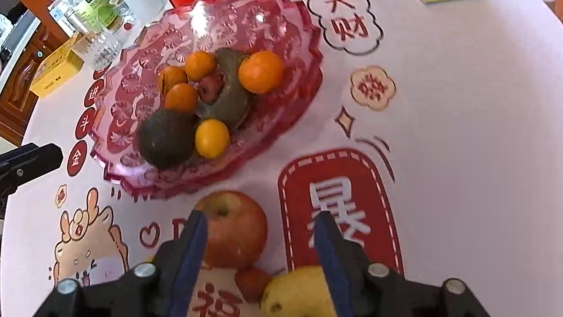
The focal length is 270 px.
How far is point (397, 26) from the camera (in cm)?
29.4
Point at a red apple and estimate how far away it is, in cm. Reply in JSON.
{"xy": [235, 227], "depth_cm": 19.5}
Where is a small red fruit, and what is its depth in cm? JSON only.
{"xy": [253, 284], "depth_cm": 19.5}
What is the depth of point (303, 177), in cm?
25.2
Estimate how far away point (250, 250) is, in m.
0.20
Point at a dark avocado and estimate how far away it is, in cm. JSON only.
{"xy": [164, 139], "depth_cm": 23.0}
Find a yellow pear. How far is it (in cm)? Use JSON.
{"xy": [302, 308], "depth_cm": 15.3}
